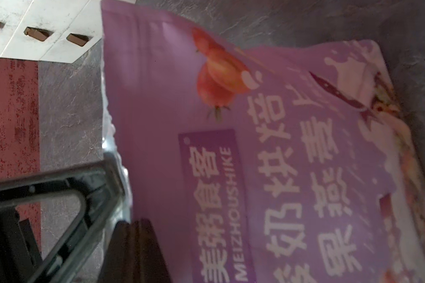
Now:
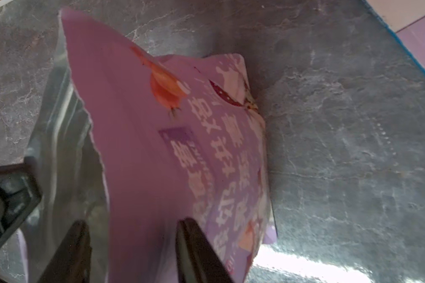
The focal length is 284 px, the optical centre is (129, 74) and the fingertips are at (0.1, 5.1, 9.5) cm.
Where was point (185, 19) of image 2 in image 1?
[258, 23]
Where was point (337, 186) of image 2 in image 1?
out of view
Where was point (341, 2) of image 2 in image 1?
out of view
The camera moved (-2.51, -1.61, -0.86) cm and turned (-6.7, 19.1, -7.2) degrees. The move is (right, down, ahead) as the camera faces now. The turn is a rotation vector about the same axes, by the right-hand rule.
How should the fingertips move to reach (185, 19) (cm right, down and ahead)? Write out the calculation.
In image 1: (258, 23)
Lens distortion: small
Without the rotation = (258, 23) rotated by (6.7, -19.1, 7.2) degrees = (164, 4)
Parallax in x = 164 − 185 = -21 px
Pixels from centre = 164 − 129 = 35 px
Depth = (focal length × move right − pixels from centre × move ahead) / parallax = (284 × (-2.51) − 35 × (-0.86)) / (-21) = (-712.84 − (-30.1)) / (-21) = -682.74 / (-21) = 32.5 cm
Right of the camera ≈ 6.4 cm
Down from the camera ≈ -5.9 cm
Offset = (right, down, depth) − fingertips = (6.4, -5.9, 32.5) − (0.1, 5.1, 9.5) = (6.3, -11.0, 23.0) cm
If I closed now, would that point be between the fingertips? no
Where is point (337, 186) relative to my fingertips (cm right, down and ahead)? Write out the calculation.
In image 1: out of view, so can't triangulate
Depth by eye ≈ 23.8 cm
Right of the camera ≈ 17.4 cm
Down from the camera ≈ 8.8 cm
Offset = (right, down, depth) − fingertips = (17.4, 8.8, 23.8) − (0.1, 5.1, 9.5) = (17.3, 3.7, 14.3) cm
If I closed now, would that point be between the fingertips? no
